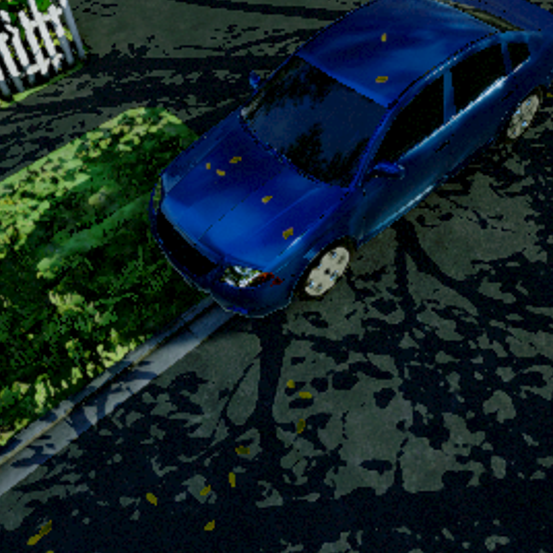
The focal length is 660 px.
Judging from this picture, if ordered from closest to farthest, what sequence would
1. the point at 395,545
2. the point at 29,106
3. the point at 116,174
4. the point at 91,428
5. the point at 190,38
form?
the point at 395,545, the point at 91,428, the point at 116,174, the point at 29,106, the point at 190,38

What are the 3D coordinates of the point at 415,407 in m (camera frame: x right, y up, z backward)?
(1.02, -0.92, -5.32)

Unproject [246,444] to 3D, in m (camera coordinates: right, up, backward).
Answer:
(-0.24, -1.19, -5.27)

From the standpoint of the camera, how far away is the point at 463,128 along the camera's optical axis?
5.89 meters

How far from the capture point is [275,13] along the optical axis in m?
8.64

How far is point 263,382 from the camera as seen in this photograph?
5.55m

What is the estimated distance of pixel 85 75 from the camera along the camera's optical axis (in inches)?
321

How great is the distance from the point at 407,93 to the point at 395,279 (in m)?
1.64

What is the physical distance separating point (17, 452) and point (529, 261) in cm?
451

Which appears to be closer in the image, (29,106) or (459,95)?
(459,95)

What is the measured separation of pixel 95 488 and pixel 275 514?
1.33 meters

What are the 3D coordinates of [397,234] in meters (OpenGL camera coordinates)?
(1.12, 0.44, -6.32)

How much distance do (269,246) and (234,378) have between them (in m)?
1.11

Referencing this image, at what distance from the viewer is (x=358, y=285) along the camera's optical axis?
602cm

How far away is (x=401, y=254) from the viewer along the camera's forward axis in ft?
20.2

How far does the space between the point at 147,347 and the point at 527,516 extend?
3024mm

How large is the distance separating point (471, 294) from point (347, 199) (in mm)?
1377

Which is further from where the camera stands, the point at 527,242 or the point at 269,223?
the point at 527,242

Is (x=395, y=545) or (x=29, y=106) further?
(x=29, y=106)

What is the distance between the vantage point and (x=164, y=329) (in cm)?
588

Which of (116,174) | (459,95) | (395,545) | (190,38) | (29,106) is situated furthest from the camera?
(190,38)

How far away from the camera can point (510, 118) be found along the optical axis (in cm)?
644

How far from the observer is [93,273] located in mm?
6264
